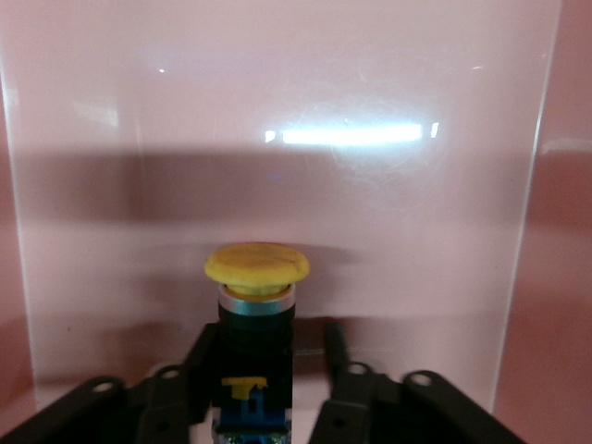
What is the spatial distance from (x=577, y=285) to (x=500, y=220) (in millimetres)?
39

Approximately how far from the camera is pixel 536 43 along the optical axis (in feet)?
0.473

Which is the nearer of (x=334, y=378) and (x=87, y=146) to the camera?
(x=334, y=378)

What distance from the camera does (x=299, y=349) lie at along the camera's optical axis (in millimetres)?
165

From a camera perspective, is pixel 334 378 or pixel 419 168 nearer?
pixel 334 378

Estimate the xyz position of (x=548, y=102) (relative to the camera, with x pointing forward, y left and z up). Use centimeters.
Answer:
(14.1, -10.0, 4.8)

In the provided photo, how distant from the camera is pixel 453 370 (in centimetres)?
16.9

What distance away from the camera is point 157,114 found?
0.480 ft

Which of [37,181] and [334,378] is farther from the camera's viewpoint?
[37,181]

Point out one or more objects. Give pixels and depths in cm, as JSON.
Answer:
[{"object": "button", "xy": [257, 305], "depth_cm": 12.8}]

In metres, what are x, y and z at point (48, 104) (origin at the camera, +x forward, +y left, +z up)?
(0.145, 0.102, 0.048)

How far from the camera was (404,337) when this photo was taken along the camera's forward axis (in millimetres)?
165

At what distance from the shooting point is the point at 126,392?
0.104 meters

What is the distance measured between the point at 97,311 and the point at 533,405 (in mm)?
191

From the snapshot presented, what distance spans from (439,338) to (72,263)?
0.169 metres

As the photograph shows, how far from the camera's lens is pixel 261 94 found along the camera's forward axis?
5.75 inches

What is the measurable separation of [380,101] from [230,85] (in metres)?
0.062

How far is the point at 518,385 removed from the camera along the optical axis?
154 millimetres
